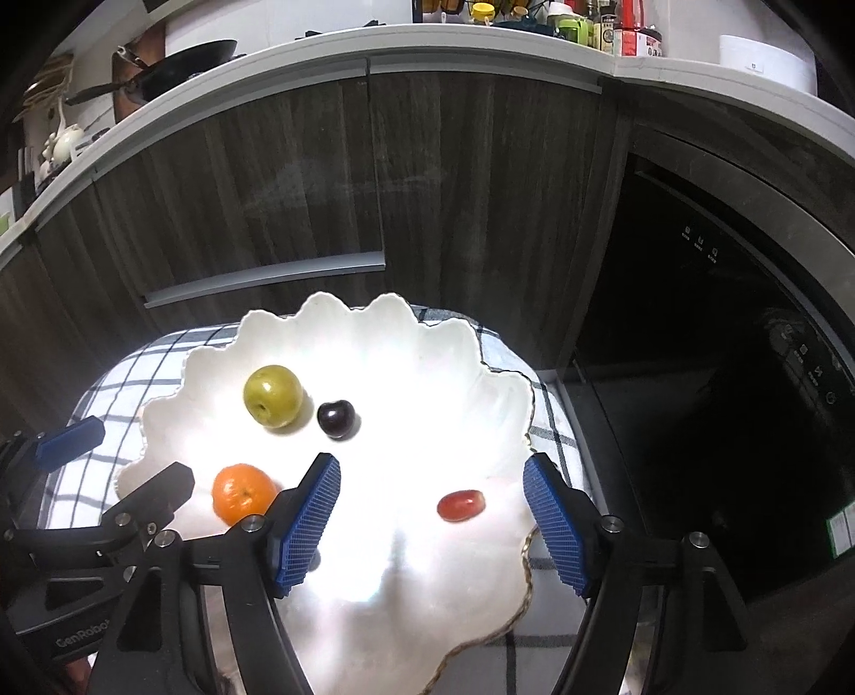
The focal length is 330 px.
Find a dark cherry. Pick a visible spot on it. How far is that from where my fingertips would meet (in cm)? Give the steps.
Where the fingertips would meet: pixel (433, 460), depth ≈ 12.9 cm
Dark cherry: pixel (336, 419), depth ≈ 22.7 cm
Forward = object depth - fingertip depth = 22.7 - 12.9 = 9.8 cm
Right of the fingertips ≈ -6.9 cm
Down from the fingertips ≈ -0.1 cm
Total distance = √(forward² + right² + down²) = √(9.8² + (-6.9)² + (-0.1)²) = 12.0 cm
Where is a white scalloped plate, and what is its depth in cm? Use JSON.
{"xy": [427, 342], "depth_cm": 23.9}
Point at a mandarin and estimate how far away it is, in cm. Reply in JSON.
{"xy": [243, 492], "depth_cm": 16.9}
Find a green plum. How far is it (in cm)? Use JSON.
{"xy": [273, 396], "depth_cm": 21.9}
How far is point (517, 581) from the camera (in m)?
0.119
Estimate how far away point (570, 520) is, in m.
0.077
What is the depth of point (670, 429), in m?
0.393
